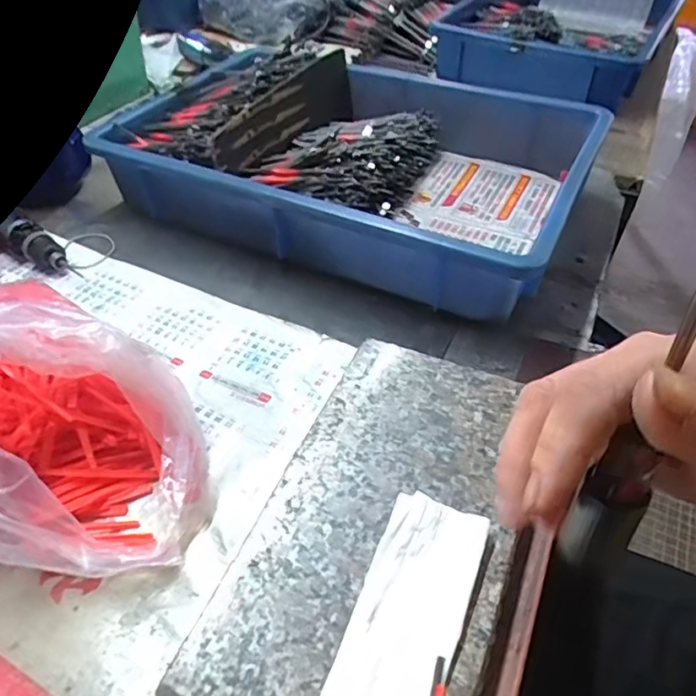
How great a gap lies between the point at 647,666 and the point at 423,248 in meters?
0.32

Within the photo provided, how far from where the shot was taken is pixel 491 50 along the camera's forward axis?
749 millimetres

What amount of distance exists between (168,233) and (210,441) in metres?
0.26

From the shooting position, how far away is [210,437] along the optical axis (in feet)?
1.20

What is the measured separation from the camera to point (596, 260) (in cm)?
49.7

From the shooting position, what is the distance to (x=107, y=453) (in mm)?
341

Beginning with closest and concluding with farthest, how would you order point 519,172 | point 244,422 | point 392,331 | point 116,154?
1. point 244,422
2. point 392,331
3. point 116,154
4. point 519,172

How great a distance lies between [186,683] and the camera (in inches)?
9.68

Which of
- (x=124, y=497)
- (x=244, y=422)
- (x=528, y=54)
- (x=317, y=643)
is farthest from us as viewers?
(x=528, y=54)

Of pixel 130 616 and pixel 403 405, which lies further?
pixel 403 405

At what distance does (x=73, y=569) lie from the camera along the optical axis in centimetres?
27.8

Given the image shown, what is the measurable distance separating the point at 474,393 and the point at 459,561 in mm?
115

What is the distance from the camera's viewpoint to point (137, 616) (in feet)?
0.94

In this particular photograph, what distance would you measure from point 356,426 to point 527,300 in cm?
20.5

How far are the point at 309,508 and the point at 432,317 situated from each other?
0.652 feet

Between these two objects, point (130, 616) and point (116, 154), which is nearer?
point (130, 616)

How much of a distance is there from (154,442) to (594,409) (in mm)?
254

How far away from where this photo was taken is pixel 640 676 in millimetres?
363

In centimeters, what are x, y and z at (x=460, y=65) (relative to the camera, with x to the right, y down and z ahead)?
(16.8, -42.0, 80.8)

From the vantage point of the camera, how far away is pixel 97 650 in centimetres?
27.6

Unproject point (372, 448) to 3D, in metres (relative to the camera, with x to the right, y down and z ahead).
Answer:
(0.015, 0.061, 0.330)

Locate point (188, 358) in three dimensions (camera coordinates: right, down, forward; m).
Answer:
(-0.124, 0.008, 0.423)
